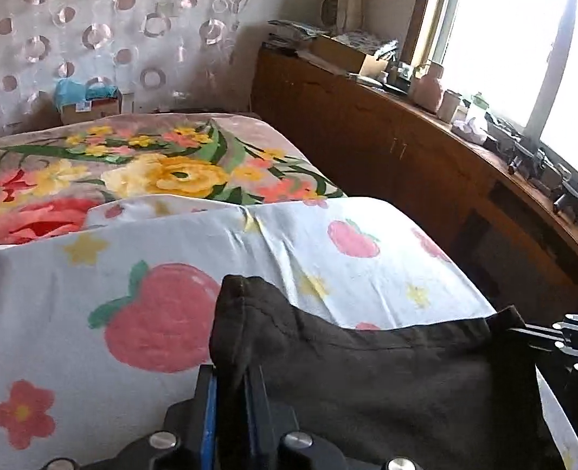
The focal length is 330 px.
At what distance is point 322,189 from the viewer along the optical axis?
0.950m

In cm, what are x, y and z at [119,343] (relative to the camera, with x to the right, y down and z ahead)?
(-8.7, 5.4, 14.8)

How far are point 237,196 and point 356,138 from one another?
0.877 meters

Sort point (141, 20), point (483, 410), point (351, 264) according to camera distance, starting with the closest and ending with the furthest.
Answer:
point (483, 410) < point (351, 264) < point (141, 20)

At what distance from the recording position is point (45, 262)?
0.172 metres

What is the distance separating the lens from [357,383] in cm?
15.7

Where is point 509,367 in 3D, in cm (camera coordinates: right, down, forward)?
(16.7, 8.4, 19.1)

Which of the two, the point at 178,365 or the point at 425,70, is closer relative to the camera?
the point at 178,365

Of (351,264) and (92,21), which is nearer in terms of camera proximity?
(351,264)

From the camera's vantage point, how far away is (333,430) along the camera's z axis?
13.1 centimetres

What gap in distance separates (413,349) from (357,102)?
4.698 ft

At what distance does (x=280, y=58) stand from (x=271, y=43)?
0.166m

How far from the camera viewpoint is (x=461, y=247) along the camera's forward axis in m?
1.284

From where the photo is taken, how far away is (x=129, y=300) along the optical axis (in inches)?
6.76

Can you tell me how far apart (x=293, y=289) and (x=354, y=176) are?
1389 mm

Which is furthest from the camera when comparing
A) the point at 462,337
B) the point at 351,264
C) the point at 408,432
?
the point at 351,264

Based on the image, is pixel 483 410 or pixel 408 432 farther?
pixel 483 410

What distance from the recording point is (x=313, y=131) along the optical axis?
65.89 inches

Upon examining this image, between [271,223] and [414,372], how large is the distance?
0.155 meters

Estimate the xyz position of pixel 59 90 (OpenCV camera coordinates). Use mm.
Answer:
(-1092, -795, 1278)

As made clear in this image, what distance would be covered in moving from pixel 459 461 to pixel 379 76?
66.76 inches

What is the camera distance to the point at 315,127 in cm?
165.7

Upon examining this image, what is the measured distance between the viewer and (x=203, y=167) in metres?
0.895
